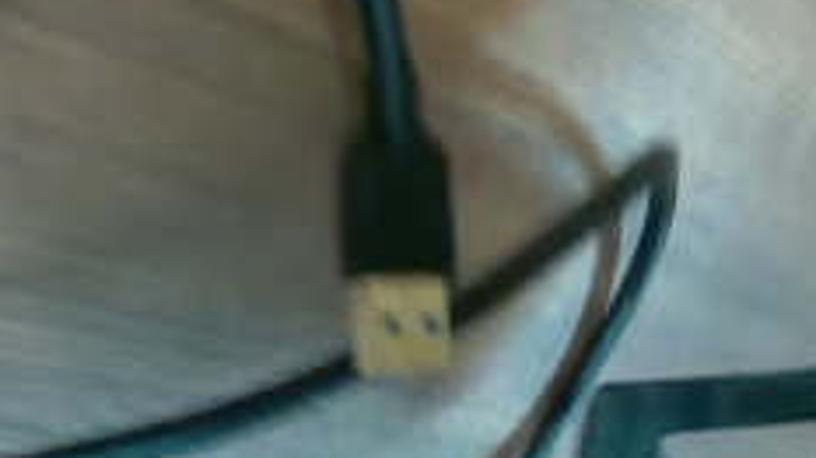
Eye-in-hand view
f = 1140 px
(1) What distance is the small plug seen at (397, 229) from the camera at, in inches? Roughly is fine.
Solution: 8in
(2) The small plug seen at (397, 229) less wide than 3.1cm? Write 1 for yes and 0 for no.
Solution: 1
